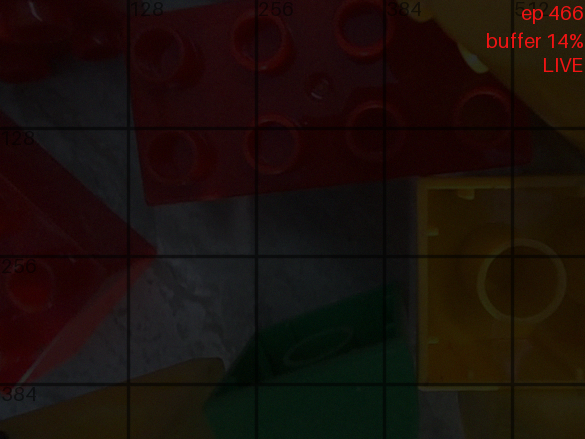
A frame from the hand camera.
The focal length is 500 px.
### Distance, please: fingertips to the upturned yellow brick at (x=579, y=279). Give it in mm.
45 millimetres

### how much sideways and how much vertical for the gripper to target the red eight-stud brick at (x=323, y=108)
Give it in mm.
Left by 3 millimetres, up by 50 millimetres

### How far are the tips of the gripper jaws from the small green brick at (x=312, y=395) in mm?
20 millimetres

